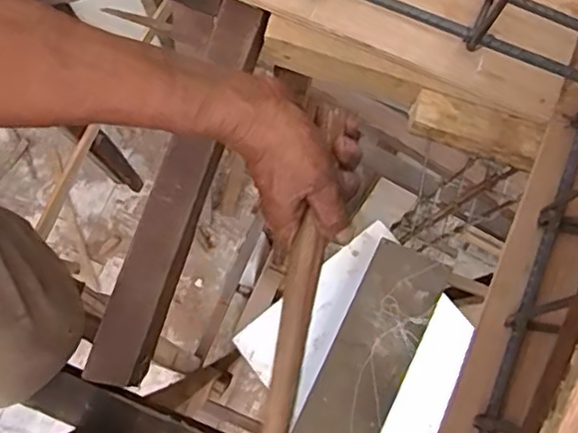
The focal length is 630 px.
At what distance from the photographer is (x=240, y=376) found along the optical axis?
2874mm

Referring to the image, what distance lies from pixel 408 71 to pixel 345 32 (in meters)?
0.07

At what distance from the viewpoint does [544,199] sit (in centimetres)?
59.4

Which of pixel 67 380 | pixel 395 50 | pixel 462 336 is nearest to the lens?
pixel 67 380

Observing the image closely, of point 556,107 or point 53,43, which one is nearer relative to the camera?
point 53,43

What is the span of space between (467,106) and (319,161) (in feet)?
0.80

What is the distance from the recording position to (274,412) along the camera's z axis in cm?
45.9

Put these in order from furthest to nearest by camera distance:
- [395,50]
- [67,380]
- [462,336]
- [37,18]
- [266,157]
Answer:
1. [462,336]
2. [395,50]
3. [67,380]
4. [266,157]
5. [37,18]

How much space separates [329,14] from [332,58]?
4.3 cm

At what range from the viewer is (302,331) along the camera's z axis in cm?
47.2

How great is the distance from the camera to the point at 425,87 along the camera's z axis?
24.13 inches

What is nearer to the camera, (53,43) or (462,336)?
(53,43)

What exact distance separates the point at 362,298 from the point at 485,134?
1.02m

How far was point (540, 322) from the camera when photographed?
55.4 cm

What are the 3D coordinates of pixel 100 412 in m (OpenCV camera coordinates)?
(-0.162, 0.168, 0.547)

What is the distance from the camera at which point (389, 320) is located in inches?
62.03

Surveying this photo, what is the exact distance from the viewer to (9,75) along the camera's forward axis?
34.9cm

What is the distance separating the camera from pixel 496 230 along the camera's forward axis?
1673 millimetres

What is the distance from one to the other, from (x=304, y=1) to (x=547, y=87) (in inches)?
9.77

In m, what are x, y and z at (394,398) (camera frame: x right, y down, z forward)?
(0.257, 0.440, 1.558)

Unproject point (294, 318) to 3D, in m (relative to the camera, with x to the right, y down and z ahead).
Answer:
(0.004, 0.075, 0.471)

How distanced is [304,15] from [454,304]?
127.7cm

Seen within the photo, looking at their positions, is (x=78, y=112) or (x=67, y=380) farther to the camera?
(x=67, y=380)
